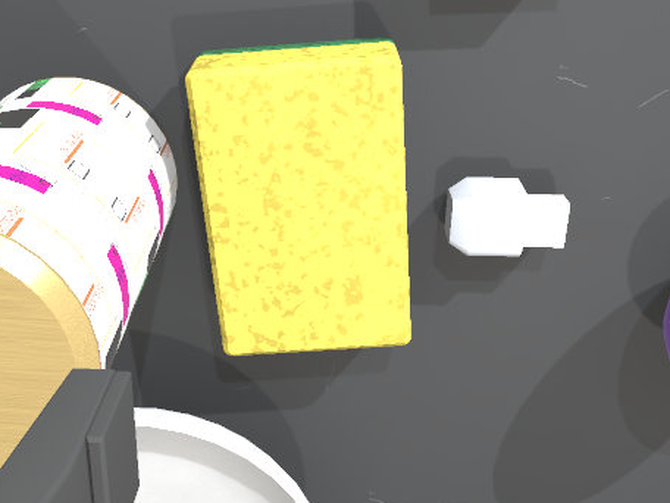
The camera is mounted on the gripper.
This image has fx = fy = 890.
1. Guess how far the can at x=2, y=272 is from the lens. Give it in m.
About 0.178m from the camera.
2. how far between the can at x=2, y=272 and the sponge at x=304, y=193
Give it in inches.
Just about 4.4in.
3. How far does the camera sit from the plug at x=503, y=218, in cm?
Approximately 28.6cm.
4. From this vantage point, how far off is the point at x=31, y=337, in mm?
Around 184mm.
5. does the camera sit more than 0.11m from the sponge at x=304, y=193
Yes
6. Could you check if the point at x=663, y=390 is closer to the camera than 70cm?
Yes
